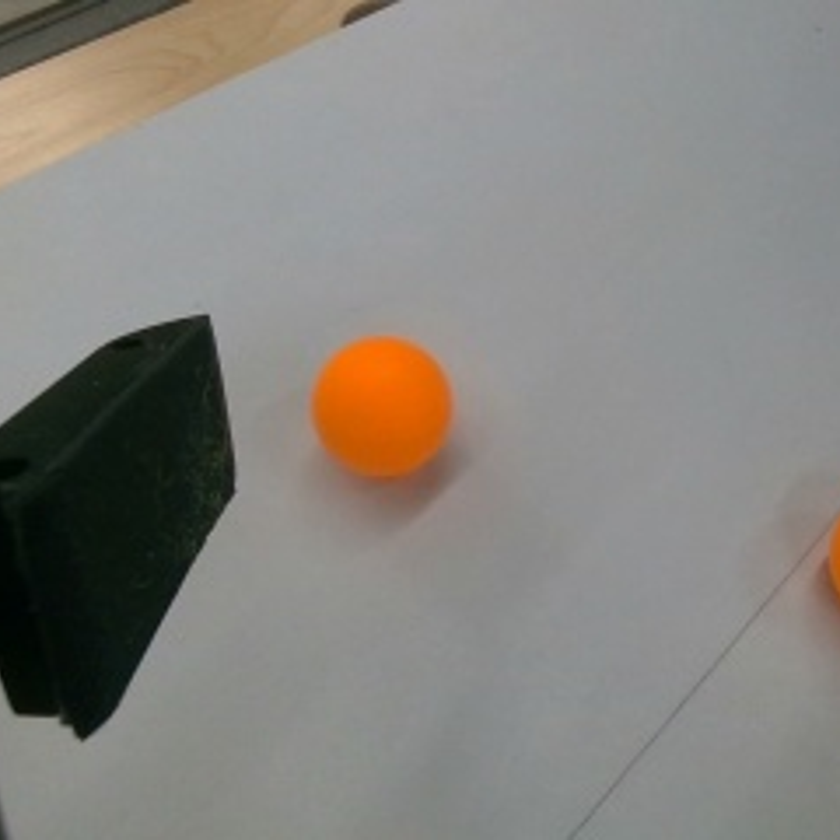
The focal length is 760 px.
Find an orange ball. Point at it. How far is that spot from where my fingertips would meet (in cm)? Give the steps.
Where the fingertips would meet: at (540, 387), depth ≈ 10.8 cm
Orange ball: at (379, 397), depth ≈ 20.3 cm
Ahead = object depth - fingertip depth = 20.3 - 10.8 = 9.5 cm
Right of the fingertips ≈ -3.9 cm
Down from the fingertips ≈ -0.2 cm
Total distance = √(ahead² + right² + down²) = √(9.5² + (-3.9)² + (-0.2)²) = 10.3 cm
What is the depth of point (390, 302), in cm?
26.4
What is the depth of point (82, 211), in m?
0.283
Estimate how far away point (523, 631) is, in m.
0.204
